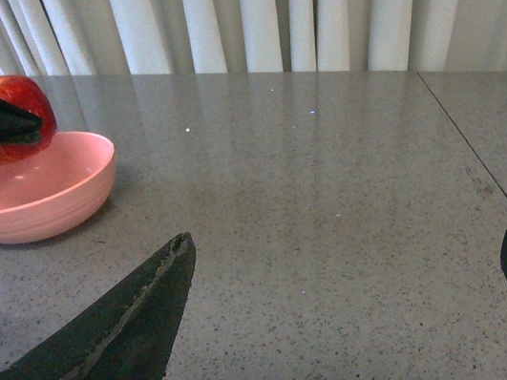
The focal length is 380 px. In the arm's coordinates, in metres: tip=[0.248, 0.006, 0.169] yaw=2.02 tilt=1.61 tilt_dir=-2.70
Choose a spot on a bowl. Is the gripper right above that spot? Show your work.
Bowl: pixel (77, 170)
Where the gripper would land: below the picture
Error right in the picture ≈ -0.247 m
Error up in the picture ≈ 0.259 m
Picture right, in the arm's axes = (cos(yaw), sin(yaw)) = (cos(2.02), sin(2.02)) = (-0.434, 0.901)
Picture up, in the arm's axes = (-sin(yaw), cos(yaw)) = (-0.901, -0.434)
Move = error right × picture right + error up × picture up = -0.247 × (-0.434, 0.901) + 0.259 × (-0.901, -0.434) = (-0.126, -0.335) m
Goal = tip + move = (0.248, 0.006) + (-0.126, -0.335) = (0.122, -0.329) m
Distance to move = √((-0.126)² + (-0.335)²) = 0.358 m
Lined up (within 0.02 m)? 0.358 ≥ 0.02, so no
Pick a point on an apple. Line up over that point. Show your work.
Apple: pixel (20, 91)
Where the gripper would land: below the picture
Error right in the picture ≈ -0.216 m
Error up in the picture ≈ 0.185 m
Picture right, in the arm's axes = (cos(yaw), sin(yaw)) = (cos(2.02), sin(2.02)) = (-0.434, 0.901)
Picture up, in the arm's axes = (-sin(yaw), cos(yaw)) = (-0.901, -0.434)
Move = error right × picture right + error up × picture up = -0.216 × (-0.434, 0.901) + 0.185 × (-0.901, -0.434) = (-0.073, -0.275) m
Goal = tip + move = (0.248, 0.006) + (-0.073, -0.275) = (0.175, -0.269) m
Distance to move = √((-0.073)² + (-0.275)²) = 0.285 m
Lined up to begin with (within 0.02 m)? 0.285 ≥ 0.02, so no
